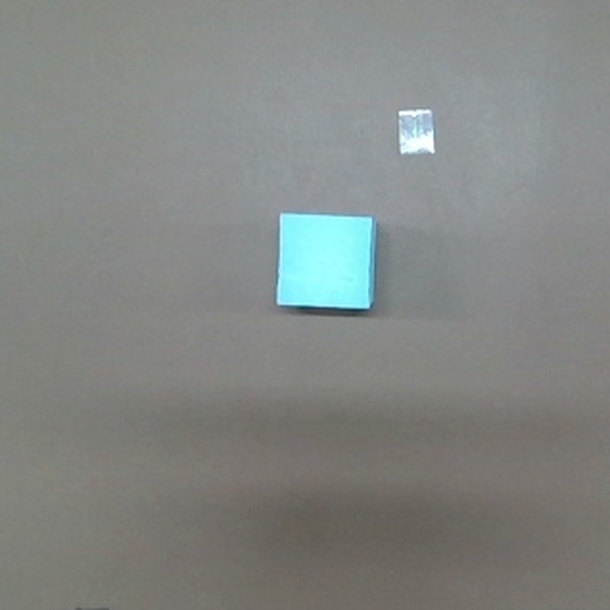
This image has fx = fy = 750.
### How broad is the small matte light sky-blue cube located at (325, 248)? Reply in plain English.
Just about 6.3 cm.

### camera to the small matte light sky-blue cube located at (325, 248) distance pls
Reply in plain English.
49.1 cm from the camera.

